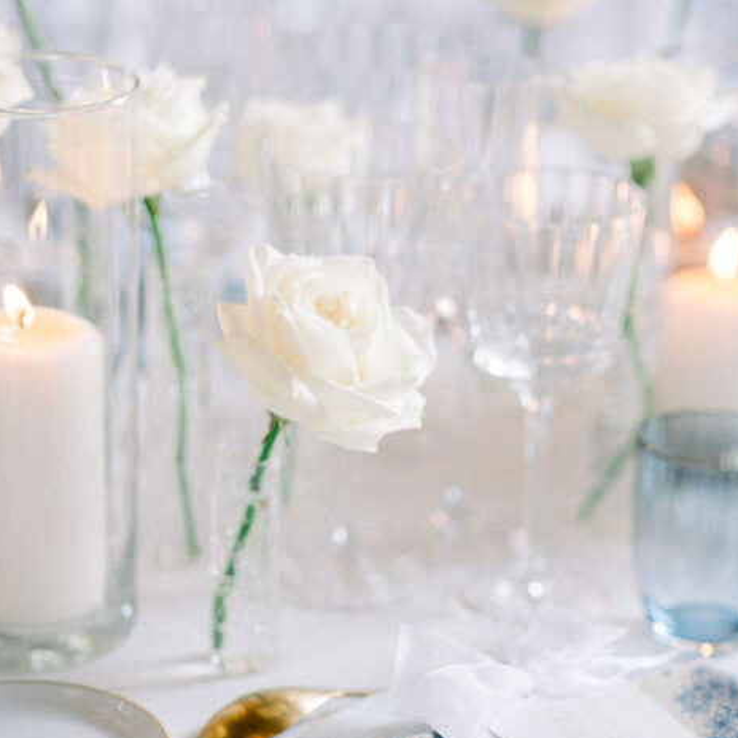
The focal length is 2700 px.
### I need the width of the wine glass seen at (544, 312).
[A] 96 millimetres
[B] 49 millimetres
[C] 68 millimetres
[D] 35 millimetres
C

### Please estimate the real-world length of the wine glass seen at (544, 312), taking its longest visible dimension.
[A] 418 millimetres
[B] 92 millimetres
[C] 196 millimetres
C

